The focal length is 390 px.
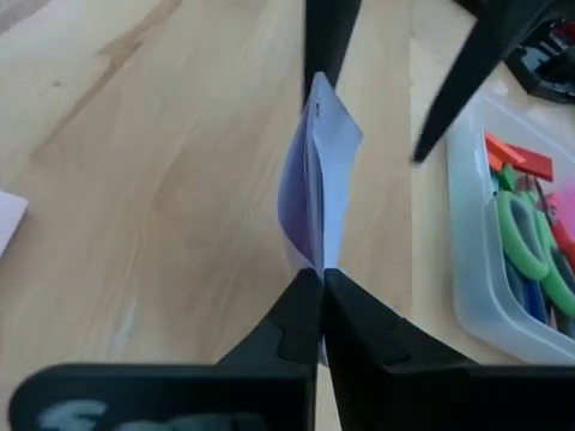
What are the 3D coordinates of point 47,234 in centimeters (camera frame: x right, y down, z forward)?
(-8.6, 0.7, 13.7)

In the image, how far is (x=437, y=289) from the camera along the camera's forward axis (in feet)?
0.722

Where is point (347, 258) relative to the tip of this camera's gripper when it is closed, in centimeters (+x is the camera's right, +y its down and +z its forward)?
(2.3, 0.3, 9.1)

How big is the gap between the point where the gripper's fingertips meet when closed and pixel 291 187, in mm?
28

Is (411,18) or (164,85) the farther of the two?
(411,18)

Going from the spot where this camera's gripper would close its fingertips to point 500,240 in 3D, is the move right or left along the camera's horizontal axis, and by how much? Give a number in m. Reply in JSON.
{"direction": "right", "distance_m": 0.101}

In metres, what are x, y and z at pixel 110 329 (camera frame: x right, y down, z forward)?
(-0.060, 0.039, 0.130)

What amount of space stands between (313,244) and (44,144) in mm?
121

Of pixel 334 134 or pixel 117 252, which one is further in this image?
pixel 117 252

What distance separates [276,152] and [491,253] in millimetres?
126

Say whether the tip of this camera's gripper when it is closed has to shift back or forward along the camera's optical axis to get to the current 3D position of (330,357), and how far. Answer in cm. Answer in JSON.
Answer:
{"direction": "back", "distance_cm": 1.9}

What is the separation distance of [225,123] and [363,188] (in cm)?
9.0

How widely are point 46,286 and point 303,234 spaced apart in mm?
90

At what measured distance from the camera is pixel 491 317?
19.0 cm

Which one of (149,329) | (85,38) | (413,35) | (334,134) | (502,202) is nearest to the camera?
(334,134)

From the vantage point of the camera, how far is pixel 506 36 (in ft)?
0.346

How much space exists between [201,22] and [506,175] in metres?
0.244

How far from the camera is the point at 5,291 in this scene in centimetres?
12.1

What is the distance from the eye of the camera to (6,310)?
0.390 feet

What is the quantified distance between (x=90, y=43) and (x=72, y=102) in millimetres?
44

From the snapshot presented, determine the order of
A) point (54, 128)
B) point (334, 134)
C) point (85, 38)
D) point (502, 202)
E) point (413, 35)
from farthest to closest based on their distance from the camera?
point (413, 35), point (502, 202), point (85, 38), point (54, 128), point (334, 134)

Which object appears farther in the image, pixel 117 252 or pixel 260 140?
pixel 260 140

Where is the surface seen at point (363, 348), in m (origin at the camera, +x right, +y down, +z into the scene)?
(0.013, 0.023, 0.065)

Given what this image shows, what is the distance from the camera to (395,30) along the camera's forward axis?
0.394 meters

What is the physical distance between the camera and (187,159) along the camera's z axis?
185 mm

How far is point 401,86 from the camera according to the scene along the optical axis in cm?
33.3

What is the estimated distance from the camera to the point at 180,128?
19.2 cm
